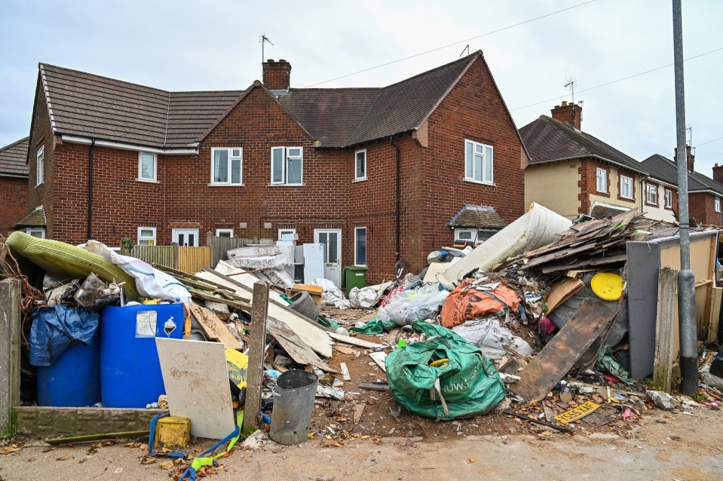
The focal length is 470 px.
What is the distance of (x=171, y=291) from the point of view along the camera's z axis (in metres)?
5.21

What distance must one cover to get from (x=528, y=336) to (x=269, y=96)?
1219 cm

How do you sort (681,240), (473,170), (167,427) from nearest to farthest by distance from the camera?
1. (167,427)
2. (681,240)
3. (473,170)

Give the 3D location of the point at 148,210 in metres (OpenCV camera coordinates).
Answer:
(-6.97, -0.97, 15.45)

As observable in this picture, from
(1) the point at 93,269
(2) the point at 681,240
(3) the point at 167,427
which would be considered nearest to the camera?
(3) the point at 167,427

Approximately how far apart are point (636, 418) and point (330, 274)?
10973mm

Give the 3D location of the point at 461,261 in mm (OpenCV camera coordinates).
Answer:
(2198, 454, 10375)

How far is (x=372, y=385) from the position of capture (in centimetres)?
562

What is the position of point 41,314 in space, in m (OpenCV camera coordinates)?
(-3.09, 0.71, 4.56)

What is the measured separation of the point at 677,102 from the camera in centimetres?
586

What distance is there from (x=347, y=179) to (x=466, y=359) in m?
11.5

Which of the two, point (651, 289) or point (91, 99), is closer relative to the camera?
point (651, 289)

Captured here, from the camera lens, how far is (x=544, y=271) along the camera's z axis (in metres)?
7.38

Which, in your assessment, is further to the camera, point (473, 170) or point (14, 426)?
point (473, 170)

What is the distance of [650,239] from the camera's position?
6918 millimetres

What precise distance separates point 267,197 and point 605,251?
11.1 m

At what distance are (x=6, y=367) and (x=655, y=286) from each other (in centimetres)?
733

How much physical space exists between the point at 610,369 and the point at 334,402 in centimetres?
359

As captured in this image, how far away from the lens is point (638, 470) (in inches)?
151

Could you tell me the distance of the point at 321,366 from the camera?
234 inches

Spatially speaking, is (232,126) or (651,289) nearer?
(651,289)

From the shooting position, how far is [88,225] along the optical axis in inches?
572

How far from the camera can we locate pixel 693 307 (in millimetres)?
5781
